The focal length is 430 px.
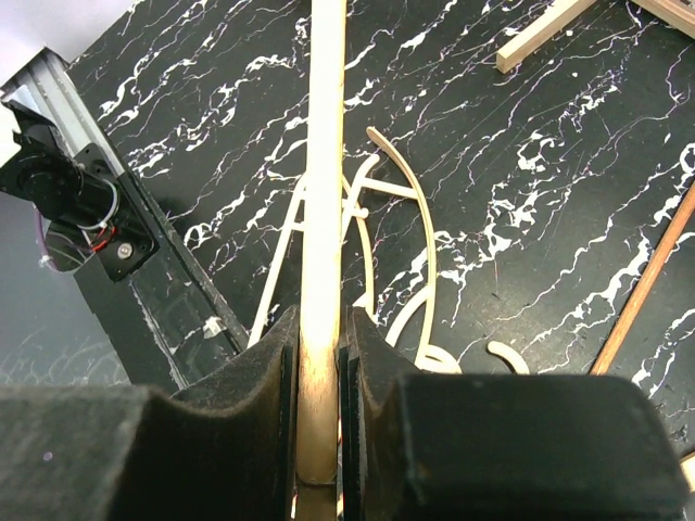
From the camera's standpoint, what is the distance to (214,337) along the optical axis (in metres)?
0.450

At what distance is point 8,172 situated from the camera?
0.391m

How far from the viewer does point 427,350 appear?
37.8cm

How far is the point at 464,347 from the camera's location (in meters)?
0.377

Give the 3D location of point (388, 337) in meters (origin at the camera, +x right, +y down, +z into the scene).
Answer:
(0.036, 0.066, 0.389)

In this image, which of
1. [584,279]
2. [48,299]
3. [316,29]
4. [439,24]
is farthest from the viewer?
[48,299]

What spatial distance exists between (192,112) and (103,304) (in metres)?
0.257

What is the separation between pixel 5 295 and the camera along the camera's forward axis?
542 mm

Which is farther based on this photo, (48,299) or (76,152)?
(76,152)

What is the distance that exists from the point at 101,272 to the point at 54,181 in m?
0.127

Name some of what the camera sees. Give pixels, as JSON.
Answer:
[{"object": "tan wooden hanger", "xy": [324, 152]}]

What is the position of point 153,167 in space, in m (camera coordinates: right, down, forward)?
(-0.241, -0.120, 0.527)

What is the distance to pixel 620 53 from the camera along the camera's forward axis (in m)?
0.404

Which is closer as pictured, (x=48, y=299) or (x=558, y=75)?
(x=558, y=75)

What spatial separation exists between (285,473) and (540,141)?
40.7cm

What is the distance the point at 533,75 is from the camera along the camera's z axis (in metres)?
0.423

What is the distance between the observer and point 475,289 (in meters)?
0.387

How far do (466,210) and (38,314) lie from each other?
51.9cm
